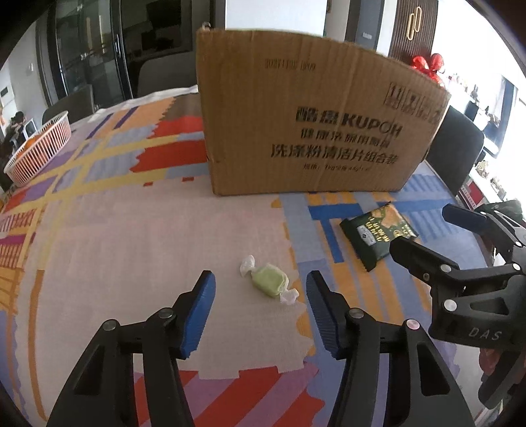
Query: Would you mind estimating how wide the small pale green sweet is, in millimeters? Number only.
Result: 25
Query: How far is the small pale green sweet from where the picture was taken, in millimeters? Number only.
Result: 136
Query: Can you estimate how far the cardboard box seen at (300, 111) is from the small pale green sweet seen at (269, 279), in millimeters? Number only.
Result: 120
